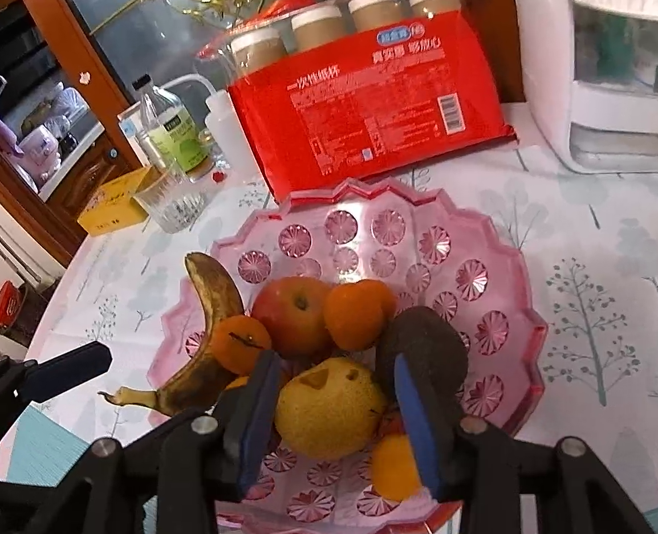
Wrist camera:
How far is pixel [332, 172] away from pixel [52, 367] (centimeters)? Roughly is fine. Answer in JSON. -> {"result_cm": 31}
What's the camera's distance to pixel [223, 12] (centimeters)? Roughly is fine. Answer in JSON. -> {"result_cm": 41}
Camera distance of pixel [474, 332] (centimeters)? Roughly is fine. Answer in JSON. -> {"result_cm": 22}
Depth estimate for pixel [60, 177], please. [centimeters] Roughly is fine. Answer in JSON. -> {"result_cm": 108}
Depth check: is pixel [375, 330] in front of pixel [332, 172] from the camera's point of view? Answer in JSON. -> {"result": true}
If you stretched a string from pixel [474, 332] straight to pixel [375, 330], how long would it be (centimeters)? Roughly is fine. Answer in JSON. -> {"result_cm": 7}
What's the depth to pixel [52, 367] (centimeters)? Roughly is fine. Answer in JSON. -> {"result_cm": 13}
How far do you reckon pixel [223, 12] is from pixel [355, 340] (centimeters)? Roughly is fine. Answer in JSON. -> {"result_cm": 51}
